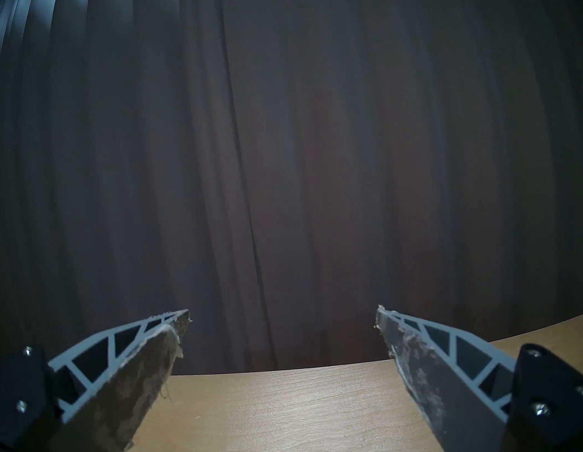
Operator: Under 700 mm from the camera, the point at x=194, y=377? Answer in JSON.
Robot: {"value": true}
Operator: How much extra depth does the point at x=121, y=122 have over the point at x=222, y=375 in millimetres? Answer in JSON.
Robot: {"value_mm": 513}
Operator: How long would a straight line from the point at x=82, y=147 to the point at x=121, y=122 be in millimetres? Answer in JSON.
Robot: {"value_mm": 192}
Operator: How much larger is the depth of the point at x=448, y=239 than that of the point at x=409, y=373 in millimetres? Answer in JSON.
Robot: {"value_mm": 748}
